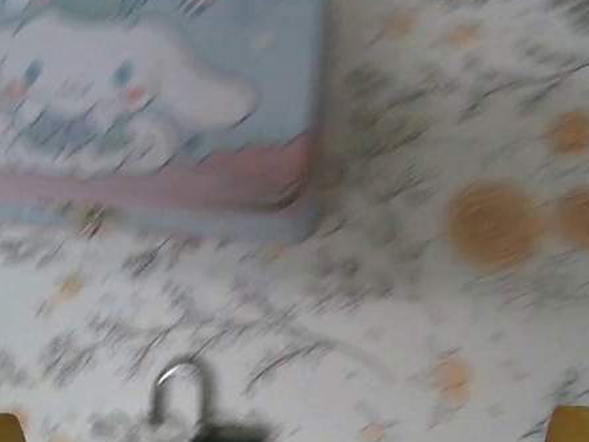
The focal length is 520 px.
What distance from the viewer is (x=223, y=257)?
0.238 meters

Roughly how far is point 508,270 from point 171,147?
0.148 meters

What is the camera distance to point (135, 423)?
22.6cm

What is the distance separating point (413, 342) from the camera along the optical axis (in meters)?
0.220

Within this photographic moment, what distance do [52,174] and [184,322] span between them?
0.091 meters

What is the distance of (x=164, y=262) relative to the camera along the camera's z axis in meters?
0.240

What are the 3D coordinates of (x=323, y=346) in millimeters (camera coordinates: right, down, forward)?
(13, 54, 224)

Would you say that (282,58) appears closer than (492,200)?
Yes

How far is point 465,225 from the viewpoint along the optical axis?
228mm

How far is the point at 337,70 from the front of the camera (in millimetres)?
252

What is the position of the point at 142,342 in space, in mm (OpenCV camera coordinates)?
(-69, 55, 234)

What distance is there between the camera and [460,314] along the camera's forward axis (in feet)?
0.724

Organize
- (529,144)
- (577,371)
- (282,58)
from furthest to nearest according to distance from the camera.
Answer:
(529,144)
(577,371)
(282,58)

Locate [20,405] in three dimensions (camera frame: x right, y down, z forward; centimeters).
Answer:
(-12.7, 8.5, 23.3)

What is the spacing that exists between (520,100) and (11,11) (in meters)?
0.212

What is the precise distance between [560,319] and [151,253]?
180 mm

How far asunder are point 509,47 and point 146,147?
173mm

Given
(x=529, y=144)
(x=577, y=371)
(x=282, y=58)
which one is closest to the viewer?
(x=282, y=58)

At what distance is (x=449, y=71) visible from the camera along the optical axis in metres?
0.245

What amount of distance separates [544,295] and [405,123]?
96 millimetres

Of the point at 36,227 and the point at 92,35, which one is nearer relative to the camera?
the point at 92,35

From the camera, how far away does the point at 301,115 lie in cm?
16.8

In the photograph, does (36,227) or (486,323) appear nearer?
(486,323)
